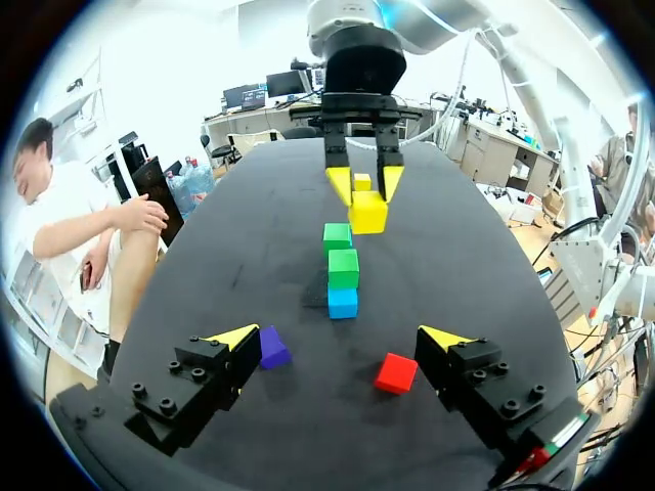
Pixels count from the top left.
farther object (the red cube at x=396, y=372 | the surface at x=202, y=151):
the surface at x=202, y=151
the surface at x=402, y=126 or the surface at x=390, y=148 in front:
the surface at x=390, y=148
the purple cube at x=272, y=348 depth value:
18.3cm
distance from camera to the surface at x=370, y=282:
27.1cm
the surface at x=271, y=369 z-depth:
19.2cm
